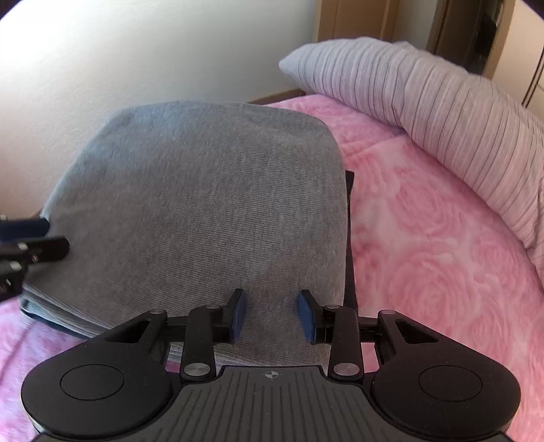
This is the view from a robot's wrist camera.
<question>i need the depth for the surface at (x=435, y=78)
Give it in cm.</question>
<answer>~25.7 centimeters.</answer>
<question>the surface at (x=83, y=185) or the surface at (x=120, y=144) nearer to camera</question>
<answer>The surface at (x=83, y=185).</answer>
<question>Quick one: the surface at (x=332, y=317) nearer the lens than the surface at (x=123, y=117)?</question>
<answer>Yes.</answer>
